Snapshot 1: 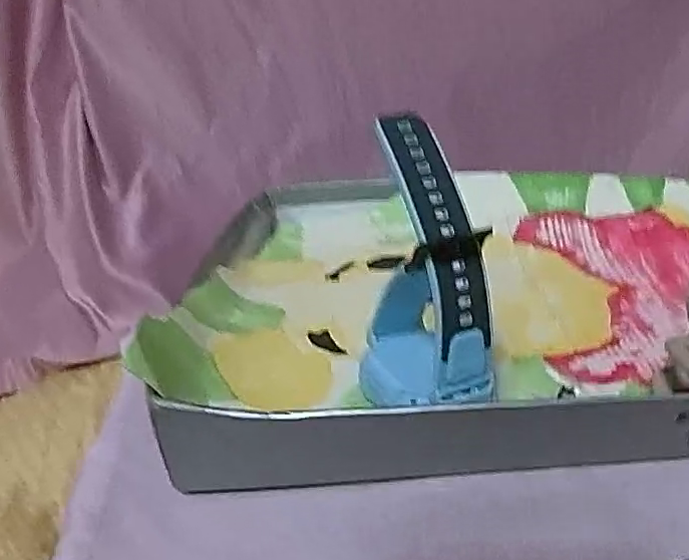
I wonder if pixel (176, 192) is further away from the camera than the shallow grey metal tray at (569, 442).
Yes.

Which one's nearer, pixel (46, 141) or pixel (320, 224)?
pixel (320, 224)

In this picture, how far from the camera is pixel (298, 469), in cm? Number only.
18.5

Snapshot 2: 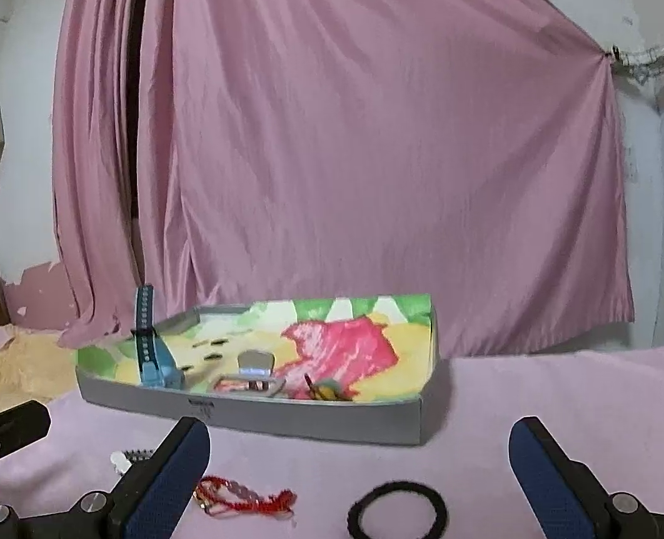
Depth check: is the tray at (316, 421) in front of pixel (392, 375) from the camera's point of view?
Yes.

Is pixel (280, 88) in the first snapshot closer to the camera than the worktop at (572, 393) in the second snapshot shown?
No.

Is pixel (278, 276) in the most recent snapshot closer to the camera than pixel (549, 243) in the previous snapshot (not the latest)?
No.

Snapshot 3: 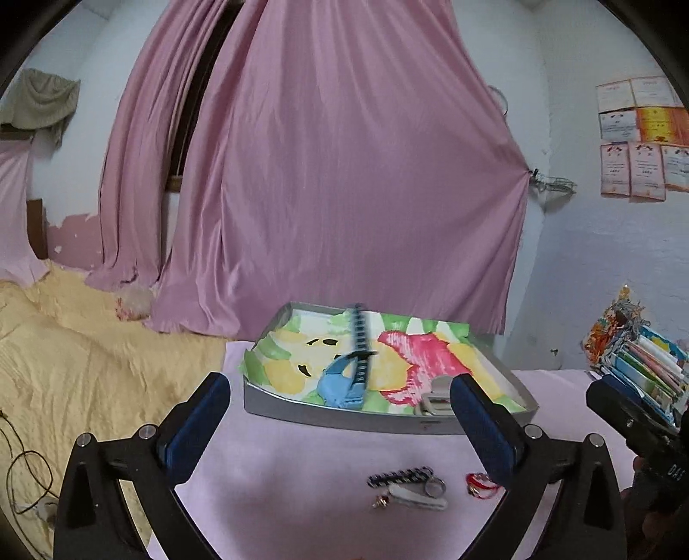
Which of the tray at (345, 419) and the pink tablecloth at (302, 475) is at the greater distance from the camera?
tray

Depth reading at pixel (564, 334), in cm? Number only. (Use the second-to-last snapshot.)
98.5

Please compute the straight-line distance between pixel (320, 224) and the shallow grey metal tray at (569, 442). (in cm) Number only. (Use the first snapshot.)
24.4

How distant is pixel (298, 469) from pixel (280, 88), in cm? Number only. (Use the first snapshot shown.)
80.6

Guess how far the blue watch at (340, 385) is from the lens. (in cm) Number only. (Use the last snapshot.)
25.6

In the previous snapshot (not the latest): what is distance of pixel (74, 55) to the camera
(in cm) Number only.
130.9

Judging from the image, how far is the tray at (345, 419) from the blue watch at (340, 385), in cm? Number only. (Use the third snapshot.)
4.0

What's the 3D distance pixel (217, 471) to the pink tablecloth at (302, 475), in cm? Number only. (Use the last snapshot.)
6.7

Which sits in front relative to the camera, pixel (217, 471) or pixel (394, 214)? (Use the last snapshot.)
pixel (217, 471)

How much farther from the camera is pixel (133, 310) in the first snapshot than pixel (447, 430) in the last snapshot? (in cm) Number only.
49.8

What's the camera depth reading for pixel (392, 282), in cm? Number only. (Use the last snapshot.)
106.7

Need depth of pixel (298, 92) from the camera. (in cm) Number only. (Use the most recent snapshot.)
80.8

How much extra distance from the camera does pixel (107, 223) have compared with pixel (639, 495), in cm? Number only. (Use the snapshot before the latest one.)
123.0

